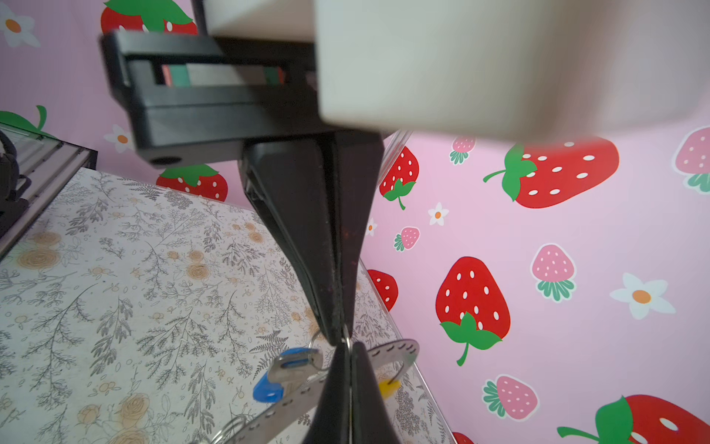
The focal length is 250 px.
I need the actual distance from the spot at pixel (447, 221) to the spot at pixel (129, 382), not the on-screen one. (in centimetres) 66.9
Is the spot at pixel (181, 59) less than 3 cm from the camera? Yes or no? no
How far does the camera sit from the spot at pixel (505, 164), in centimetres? 58.5
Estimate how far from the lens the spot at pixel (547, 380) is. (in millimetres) 442
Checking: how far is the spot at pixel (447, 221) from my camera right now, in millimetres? 667
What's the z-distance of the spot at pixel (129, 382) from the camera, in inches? 12.2
